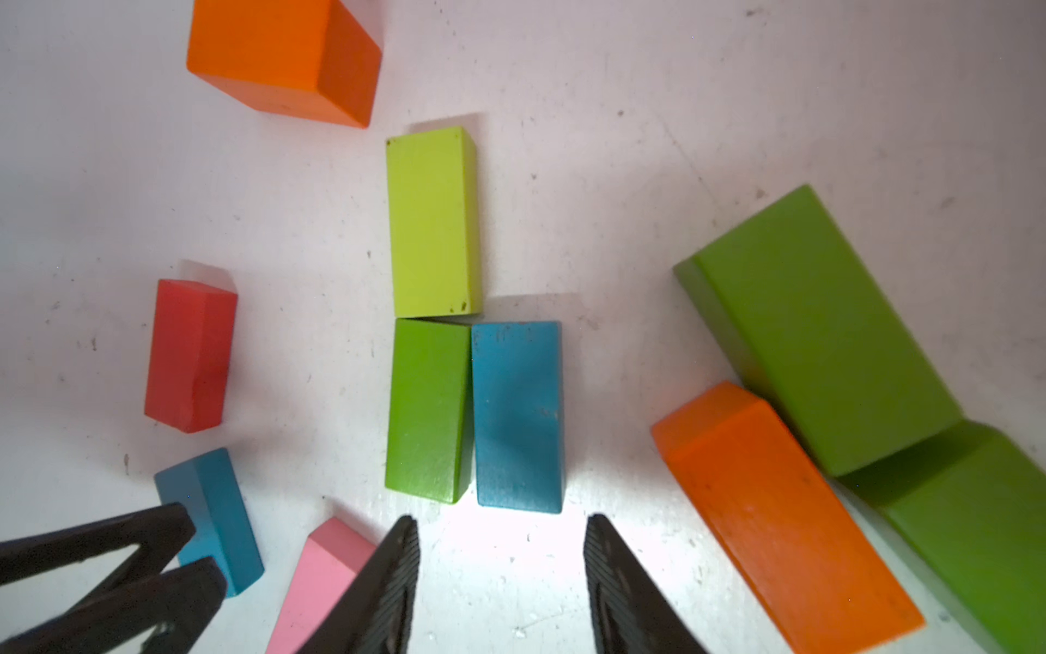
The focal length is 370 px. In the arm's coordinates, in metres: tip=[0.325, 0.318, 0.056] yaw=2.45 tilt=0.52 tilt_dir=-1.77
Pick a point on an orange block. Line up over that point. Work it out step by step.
Orange block: pixel (833, 598)
Going straight down, the gripper lands at: (531, 485)
Offset right in the picture ≈ 0.078 m
Offset up in the picture ≈ -0.011 m
Picture right, in the arm's axes = (cos(yaw), sin(yaw)) = (cos(2.45), sin(2.45)) = (-0.770, 0.638)
Picture up, in the arm's axes = (-sin(yaw), cos(yaw)) = (-0.638, -0.770)
Move = offset right · picture right + offset up · picture up = 0.078 · (-0.770, 0.638) + (-0.011) · (-0.638, -0.770) = (-0.053, 0.058) m
Target = tip + move = (0.325, 0.318) + (-0.053, 0.058) = (0.272, 0.376) m
Distance to move = √((-0.053)² + 0.058²) = 0.079 m
Already lined up (within 0.02 m)? 0.079 ≥ 0.02, so no
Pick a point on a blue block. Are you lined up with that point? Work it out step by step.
Blue block: pixel (201, 484)
Going straight down, the gripper lands at: (531, 485)
Offset right in the picture ≈ -0.149 m
Offset up in the picture ≈ -0.017 m
Picture right, in the arm's axes = (cos(yaw), sin(yaw)) = (cos(2.45), sin(2.45)) = (-0.770, 0.638)
Picture up, in the arm's axes = (-sin(yaw), cos(yaw)) = (-0.638, -0.770)
Move = offset right · picture right + offset up · picture up = -0.149 · (-0.770, 0.638) + (-0.017) · (-0.638, -0.770) = (0.126, -0.082) m
Target = tip + move = (0.325, 0.318) + (0.126, -0.082) = (0.451, 0.236) m
Distance to move = √(0.126² + (-0.082)²) = 0.150 m
Lined up (within 0.02 m)? 0.150 ≥ 0.02, so no
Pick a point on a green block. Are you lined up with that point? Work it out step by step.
Green block: pixel (819, 346)
Going straight down, the gripper lands at: (531, 485)
Offset right in the picture ≈ 0.073 m
Offset up in the picture ≈ 0.046 m
Picture right, in the arm's axes = (cos(yaw), sin(yaw)) = (cos(2.45), sin(2.45)) = (-0.770, 0.638)
Picture up, in the arm's axes = (-sin(yaw), cos(yaw)) = (-0.638, -0.770)
Move = offset right · picture right + offset up · picture up = 0.073 · (-0.770, 0.638) + 0.046 · (-0.638, -0.770) = (-0.086, 0.011) m
Target = tip + move = (0.325, 0.318) + (-0.086, 0.011) = (0.239, 0.329) m
Distance to move = √((-0.086)² + 0.011²) = 0.087 m
Lined up (within 0.02 m)? 0.087 ≥ 0.02, so no
